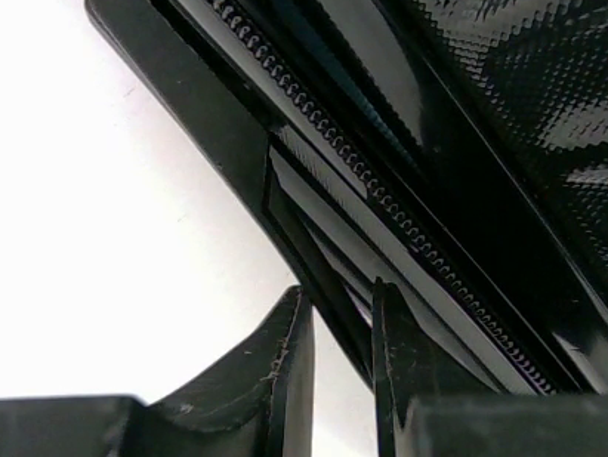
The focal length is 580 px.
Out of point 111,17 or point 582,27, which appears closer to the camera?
point 582,27

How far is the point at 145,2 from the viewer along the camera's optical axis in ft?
0.412

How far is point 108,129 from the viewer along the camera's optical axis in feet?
0.610

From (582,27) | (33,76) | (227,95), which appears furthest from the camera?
(33,76)

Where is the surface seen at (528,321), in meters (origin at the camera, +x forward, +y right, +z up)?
(0.126, 0.051, -0.021)

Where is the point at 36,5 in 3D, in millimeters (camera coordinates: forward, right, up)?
(178, -79, 66)

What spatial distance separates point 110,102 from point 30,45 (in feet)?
0.087

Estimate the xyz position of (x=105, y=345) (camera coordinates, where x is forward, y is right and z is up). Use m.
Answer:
(0.183, -0.060, -0.036)

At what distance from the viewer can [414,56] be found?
9.2 centimetres

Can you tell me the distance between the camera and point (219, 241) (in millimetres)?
197

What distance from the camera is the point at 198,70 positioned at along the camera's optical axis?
12.7 cm

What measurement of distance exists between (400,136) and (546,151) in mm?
31

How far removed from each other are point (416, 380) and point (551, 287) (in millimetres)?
46

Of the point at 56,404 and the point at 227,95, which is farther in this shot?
the point at 227,95

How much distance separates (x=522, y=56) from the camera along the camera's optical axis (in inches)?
3.04

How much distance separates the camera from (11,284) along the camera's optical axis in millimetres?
176

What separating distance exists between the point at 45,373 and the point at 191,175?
2.91 inches

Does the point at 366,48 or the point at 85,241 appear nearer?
the point at 366,48

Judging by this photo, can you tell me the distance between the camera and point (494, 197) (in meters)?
0.104

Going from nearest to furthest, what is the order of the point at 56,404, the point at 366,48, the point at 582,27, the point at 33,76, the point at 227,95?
the point at 56,404
the point at 582,27
the point at 366,48
the point at 227,95
the point at 33,76

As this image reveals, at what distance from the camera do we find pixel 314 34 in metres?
0.105

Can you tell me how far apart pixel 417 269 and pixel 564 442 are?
0.092 metres

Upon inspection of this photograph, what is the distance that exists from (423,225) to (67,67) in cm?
12.4
